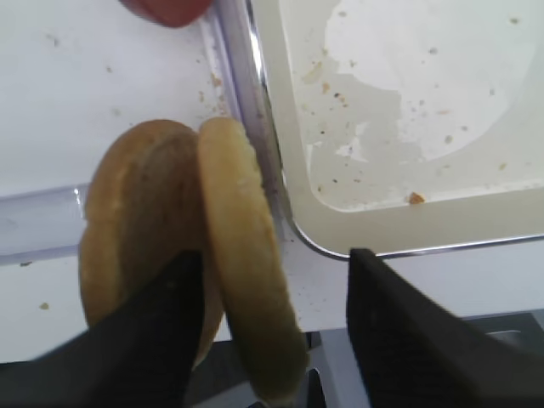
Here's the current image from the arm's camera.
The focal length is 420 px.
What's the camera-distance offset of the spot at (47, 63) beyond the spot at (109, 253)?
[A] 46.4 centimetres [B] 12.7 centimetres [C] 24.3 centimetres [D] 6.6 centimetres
D
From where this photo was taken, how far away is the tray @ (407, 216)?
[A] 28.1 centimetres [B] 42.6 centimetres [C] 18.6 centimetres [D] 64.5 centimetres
C
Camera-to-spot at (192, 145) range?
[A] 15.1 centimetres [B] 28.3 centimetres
A
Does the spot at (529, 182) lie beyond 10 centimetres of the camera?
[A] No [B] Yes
B
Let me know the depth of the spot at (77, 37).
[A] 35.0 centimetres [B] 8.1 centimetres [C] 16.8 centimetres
C
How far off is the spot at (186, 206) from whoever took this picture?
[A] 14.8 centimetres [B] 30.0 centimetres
A
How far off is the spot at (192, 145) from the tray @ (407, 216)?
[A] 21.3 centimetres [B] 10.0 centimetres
B
